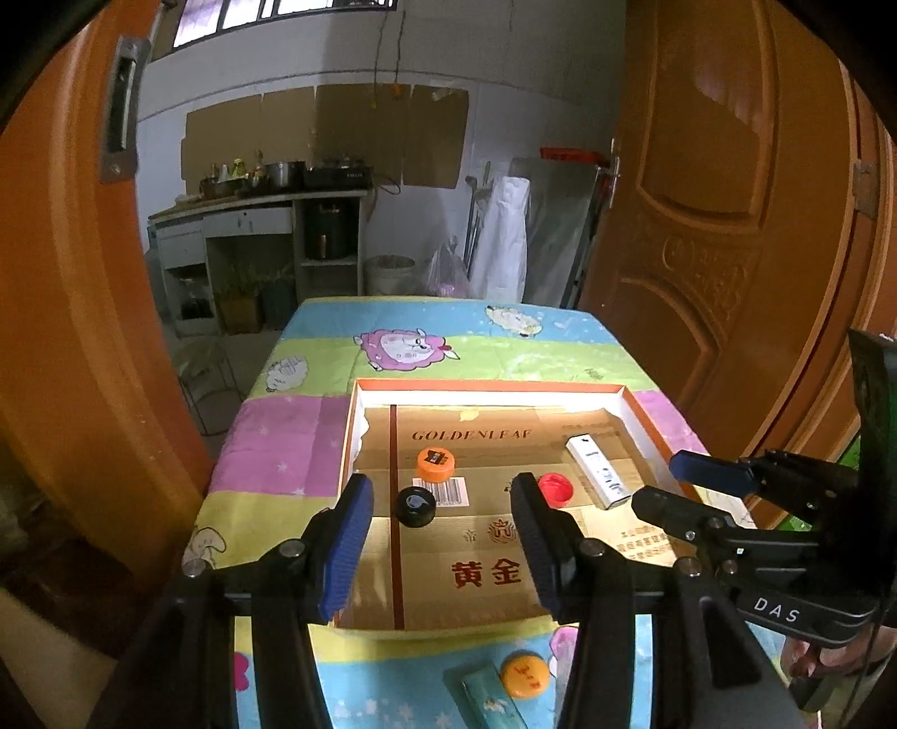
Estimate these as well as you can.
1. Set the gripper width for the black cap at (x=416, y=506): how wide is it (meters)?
The black cap at (x=416, y=506): about 0.029m.
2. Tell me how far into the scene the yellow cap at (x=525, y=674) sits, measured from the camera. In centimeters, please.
Roughly 14.8cm from the viewpoint.
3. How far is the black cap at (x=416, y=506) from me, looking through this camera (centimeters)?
Estimated at 23.1cm.
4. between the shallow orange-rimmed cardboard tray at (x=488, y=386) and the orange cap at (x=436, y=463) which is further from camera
The more distant is the shallow orange-rimmed cardboard tray.
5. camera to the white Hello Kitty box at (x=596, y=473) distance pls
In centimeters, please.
Its depth is about 27.5cm.
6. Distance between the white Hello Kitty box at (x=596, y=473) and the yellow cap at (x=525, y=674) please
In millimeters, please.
The distance is about 180mm.
